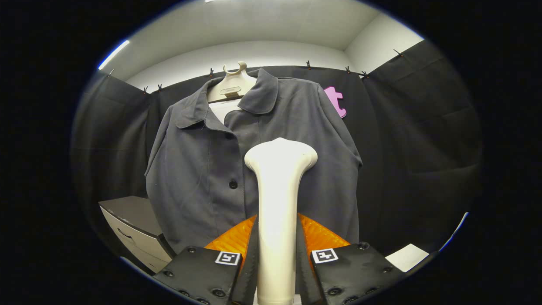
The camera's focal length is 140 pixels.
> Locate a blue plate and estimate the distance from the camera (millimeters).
I can't tell, because I don't see any blue plate.
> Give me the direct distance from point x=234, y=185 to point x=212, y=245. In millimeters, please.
164 millimetres
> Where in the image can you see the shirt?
x=220, y=169
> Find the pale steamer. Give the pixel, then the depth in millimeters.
x=278, y=204, 115 millimetres
